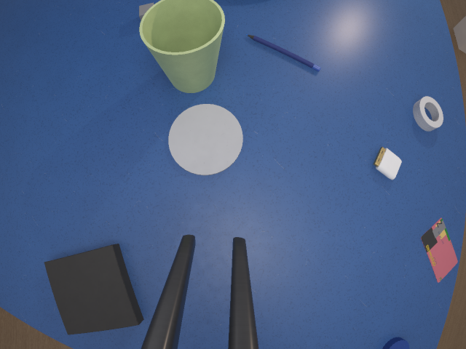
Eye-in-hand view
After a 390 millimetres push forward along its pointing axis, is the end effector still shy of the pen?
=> No
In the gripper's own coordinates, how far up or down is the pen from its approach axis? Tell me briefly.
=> Looks like 84 millimetres up.
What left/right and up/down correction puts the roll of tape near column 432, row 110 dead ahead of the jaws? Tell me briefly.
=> Translate 324 millimetres right and 29 millimetres up.
